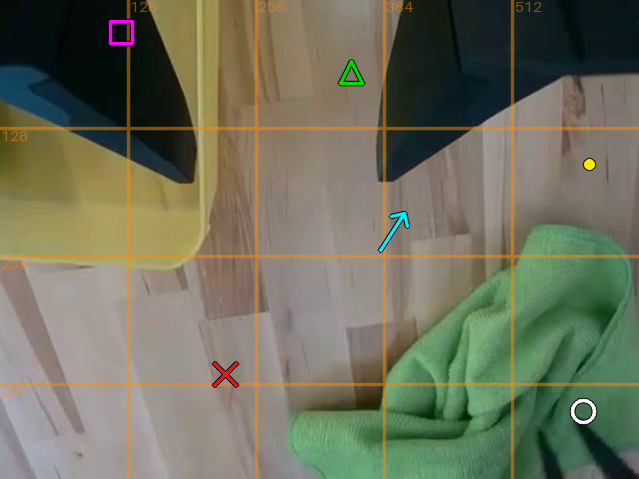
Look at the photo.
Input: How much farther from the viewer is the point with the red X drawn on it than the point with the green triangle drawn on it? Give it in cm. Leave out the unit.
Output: 5.5
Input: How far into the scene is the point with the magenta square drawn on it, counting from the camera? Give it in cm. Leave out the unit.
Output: 7.4
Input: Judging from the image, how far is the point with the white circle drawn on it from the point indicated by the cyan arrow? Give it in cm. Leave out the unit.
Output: 18.7
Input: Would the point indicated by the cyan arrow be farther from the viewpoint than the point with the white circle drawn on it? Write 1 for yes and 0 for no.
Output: 0
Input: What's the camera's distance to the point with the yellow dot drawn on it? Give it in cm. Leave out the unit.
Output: 23.5
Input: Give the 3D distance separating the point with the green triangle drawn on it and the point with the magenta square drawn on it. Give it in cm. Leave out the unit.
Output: 15.7
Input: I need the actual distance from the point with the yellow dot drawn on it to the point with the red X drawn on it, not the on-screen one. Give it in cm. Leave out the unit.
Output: 24.6
